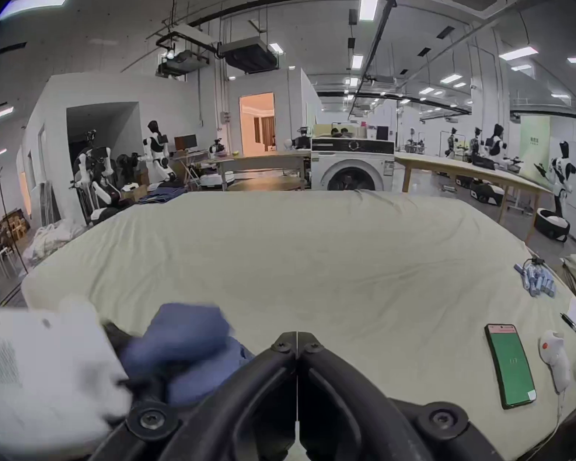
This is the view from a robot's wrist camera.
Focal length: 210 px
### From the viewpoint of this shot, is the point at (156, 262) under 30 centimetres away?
no

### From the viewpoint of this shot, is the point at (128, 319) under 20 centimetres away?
no

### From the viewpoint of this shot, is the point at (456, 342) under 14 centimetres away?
no

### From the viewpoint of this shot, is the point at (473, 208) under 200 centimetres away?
yes

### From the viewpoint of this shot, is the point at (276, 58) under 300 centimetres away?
no

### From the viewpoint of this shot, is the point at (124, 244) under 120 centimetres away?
yes

